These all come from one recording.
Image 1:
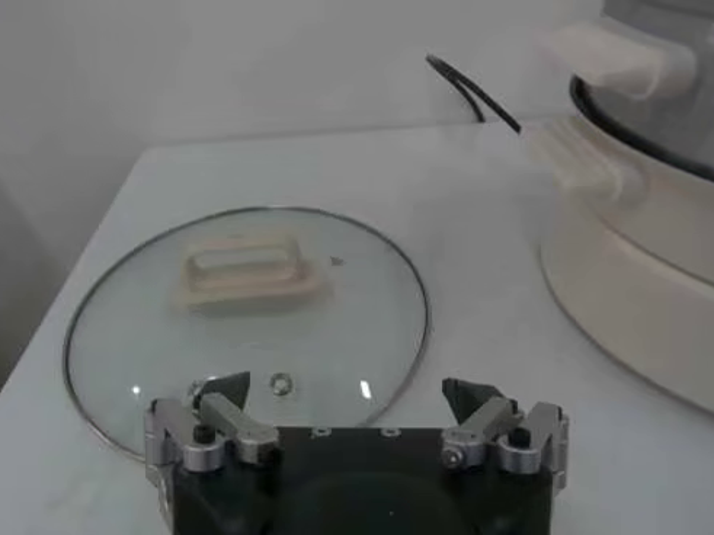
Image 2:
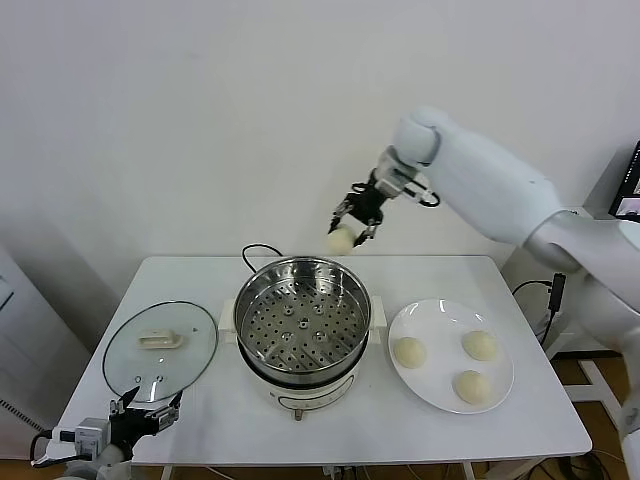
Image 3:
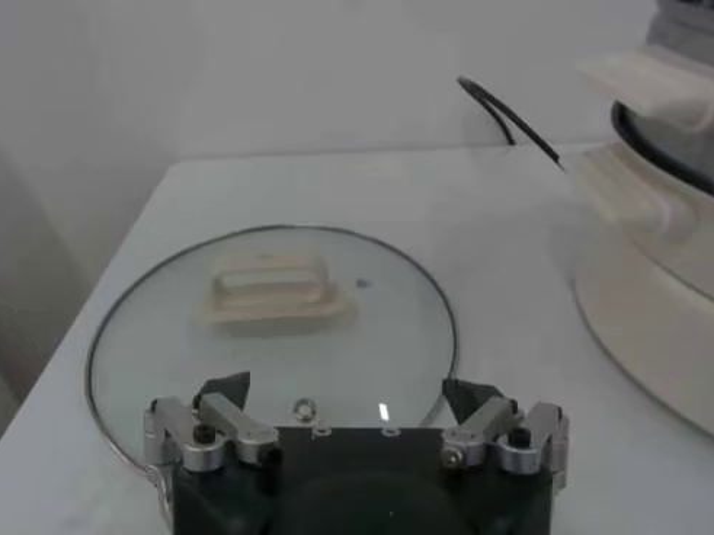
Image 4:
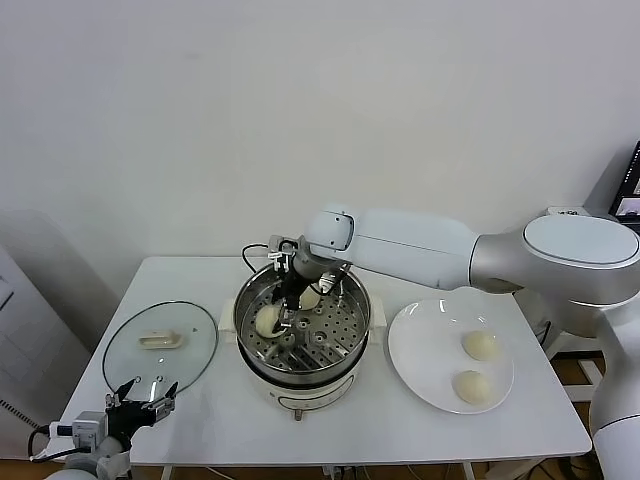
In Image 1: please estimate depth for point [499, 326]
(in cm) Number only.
37.1
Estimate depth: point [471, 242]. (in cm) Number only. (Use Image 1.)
45.1
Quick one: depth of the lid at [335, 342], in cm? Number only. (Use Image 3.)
36.0
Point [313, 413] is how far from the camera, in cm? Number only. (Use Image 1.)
30.6
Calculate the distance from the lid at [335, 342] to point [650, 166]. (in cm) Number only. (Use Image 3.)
22.9
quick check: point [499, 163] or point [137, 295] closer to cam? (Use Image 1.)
point [137, 295]
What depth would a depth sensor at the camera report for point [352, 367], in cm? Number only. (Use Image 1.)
33.4
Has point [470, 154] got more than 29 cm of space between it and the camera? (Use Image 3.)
yes
